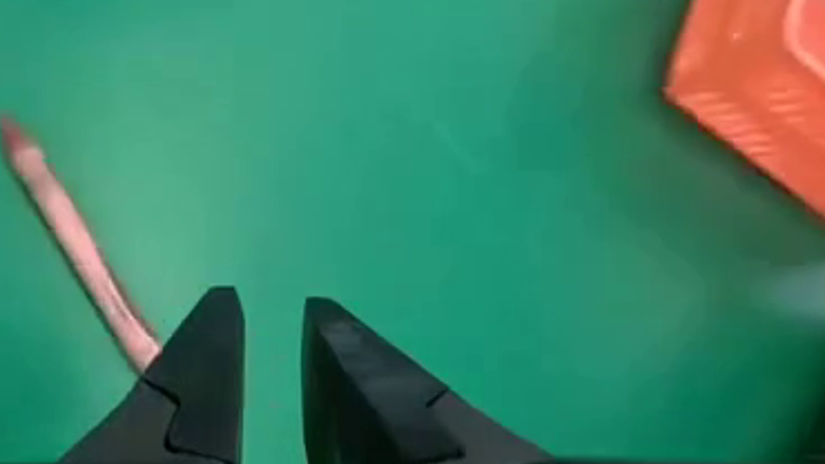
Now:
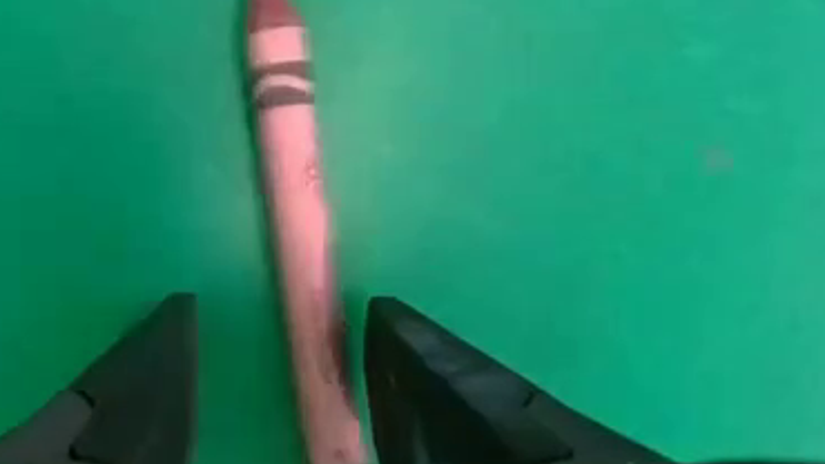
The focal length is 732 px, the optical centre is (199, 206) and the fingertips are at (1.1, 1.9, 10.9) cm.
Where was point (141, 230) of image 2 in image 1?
out of view
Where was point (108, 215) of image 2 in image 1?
out of view
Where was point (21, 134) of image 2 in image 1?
out of view
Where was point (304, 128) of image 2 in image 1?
[62, 198]
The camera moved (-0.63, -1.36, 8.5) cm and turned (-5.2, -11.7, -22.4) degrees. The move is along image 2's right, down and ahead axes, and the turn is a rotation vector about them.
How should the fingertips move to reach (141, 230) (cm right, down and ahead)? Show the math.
Same point in image 1: out of view, so can't triangulate
Depth by eye ≈ 10.9 cm
Right of the camera = (x − centre x) × depth / focal length = (141 − 199) × 10.9 / 732 = -0.9 cm
Down from the camera = (y − centre y) × depth / focal length = (230 − 206) × 10.9 / 732 = 0.4 cm
From the fingertips = (right, down, depth) − fingertips = (-0.9, 0.4, 10.9) − (1.1, 1.9, 10.9) = (-2.0, -1.5, 0.0) cm
Is that point where the fingertips would close? maybe
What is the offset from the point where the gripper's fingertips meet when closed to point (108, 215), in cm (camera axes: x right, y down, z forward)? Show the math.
Same point in image 1: out of view, so can't triangulate
Depth by eye ≈ 10.8 cm
Right of the camera = (x − centre x) × depth / focal length = (108 − 199) × 10.8 / 732 = -1.3 cm
Down from the camera = (y − centre y) × depth / focal length = (215 − 206) × 10.8 / 732 = 0.1 cm
From the fingertips = (right, down, depth) − fingertips = (-1.3, 0.1, 10.8) − (1.1, 1.9, 10.9) = (-2.4, -1.8, -0.1) cm
Is that point where the fingertips would close? maybe
